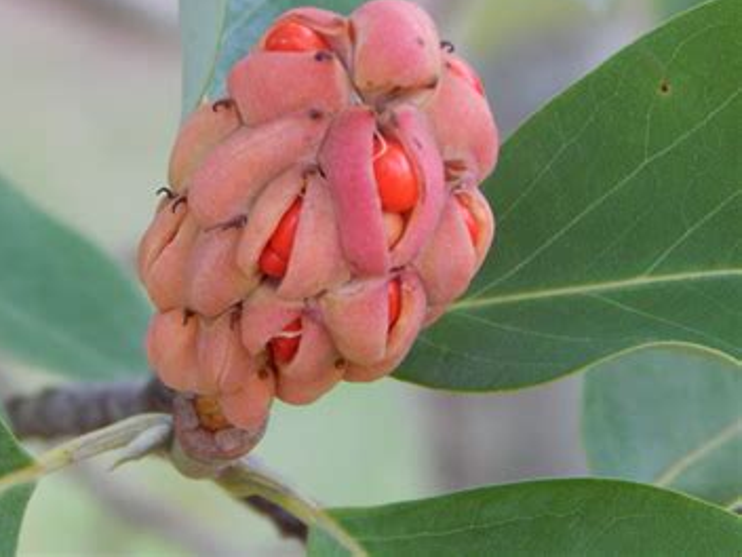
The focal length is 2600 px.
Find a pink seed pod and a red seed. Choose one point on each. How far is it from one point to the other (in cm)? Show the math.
Pink seed pod: at (319, 214), depth ≈ 26.8 cm
Red seed: at (395, 176), depth ≈ 26.8 cm
Difference in the image plane ≈ 0.9 cm
Depth difference = 26.8 - 26.8 = 0.0 cm
Straight-line distance = √(difference in the image plane² + depth difference²) = √(0.9² + 0.0²) = 0.9 cm
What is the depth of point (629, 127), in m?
0.30
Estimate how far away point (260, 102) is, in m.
0.27
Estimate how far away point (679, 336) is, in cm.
29.4
